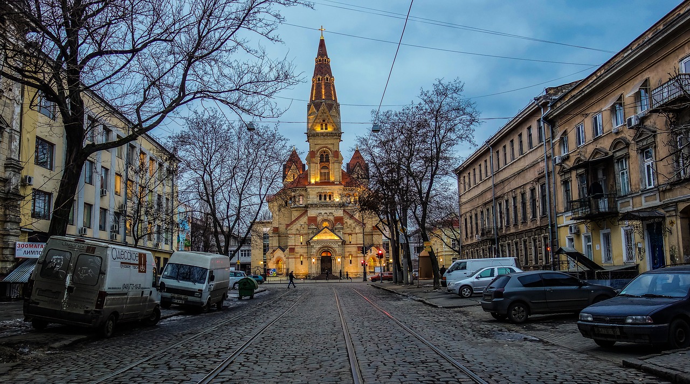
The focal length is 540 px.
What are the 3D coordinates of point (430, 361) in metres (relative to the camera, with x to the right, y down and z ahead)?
(1.46, 2.89, 9.25)

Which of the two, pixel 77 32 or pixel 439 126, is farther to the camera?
pixel 439 126

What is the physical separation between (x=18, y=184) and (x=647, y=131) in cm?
2714

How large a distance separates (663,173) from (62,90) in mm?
21448

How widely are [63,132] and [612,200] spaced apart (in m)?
28.2

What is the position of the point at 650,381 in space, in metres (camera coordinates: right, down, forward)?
(4.38, 2.72, 7.77)

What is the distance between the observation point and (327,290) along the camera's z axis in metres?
44.3

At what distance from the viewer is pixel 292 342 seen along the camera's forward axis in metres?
12.0

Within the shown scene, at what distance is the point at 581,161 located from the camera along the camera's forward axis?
2780 centimetres

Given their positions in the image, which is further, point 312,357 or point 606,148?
point 606,148

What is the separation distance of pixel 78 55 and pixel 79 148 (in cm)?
237

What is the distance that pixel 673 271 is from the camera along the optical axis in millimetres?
11125

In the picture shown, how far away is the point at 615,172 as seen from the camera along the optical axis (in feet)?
84.0

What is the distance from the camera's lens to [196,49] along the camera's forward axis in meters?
13.5

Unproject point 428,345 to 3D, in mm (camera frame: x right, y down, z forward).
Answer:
(1736, 3182, 11219)

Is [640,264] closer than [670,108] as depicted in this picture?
No

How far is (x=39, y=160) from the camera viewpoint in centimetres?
2597

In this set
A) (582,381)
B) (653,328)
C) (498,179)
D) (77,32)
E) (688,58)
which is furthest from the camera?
(498,179)

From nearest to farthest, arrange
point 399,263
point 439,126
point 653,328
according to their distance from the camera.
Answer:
point 653,328
point 439,126
point 399,263

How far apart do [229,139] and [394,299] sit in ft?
49.5

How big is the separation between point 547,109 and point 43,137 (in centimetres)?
2777

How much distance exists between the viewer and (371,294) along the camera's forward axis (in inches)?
1404

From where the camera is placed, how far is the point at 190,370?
8.77 m
